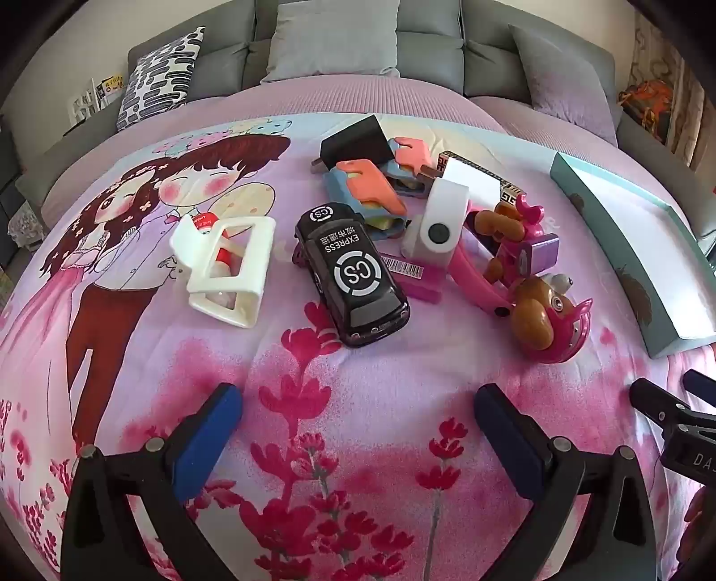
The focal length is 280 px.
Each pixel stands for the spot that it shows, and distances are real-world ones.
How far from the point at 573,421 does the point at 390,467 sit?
3.55 inches

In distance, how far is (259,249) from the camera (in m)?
0.114

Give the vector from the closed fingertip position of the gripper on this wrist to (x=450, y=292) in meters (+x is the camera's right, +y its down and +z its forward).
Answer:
(0.048, -0.042, 0.004)

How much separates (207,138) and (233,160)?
0.401 ft

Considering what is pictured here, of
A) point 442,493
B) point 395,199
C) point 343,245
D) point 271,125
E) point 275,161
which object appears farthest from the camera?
point 271,125

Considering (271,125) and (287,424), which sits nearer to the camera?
(287,424)

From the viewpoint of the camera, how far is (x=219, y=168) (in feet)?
0.700

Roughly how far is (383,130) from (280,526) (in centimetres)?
33.8

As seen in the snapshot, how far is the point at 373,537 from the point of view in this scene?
0.232 ft

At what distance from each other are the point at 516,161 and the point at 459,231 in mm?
221

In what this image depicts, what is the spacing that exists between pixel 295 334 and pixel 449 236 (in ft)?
0.269

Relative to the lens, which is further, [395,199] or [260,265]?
[395,199]

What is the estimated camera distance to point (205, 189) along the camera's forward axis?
19.8cm

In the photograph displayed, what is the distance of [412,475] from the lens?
0.085 m

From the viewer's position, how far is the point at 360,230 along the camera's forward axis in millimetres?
111

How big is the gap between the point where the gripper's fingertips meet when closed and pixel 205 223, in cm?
12.8

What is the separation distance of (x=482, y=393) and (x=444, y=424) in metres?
0.019

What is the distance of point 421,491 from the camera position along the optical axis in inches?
3.20

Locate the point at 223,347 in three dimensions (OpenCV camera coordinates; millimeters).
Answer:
(-62, 19, 115)

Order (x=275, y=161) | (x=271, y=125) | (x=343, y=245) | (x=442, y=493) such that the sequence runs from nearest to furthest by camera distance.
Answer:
(x=442, y=493)
(x=343, y=245)
(x=275, y=161)
(x=271, y=125)

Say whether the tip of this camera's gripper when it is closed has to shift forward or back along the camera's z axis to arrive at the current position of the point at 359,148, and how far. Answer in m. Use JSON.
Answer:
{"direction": "forward", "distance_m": 0.045}

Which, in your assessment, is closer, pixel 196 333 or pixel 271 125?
pixel 196 333

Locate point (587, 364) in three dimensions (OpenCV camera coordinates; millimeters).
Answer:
(124, 31, 107)

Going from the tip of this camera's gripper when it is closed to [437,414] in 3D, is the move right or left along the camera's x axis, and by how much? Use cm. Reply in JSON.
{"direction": "right", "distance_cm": 3.2}

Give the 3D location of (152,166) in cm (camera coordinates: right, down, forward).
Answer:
(-24.9, -17.2, 23.4)

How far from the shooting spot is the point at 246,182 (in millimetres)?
199

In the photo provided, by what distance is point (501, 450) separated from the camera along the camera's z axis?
0.076 meters
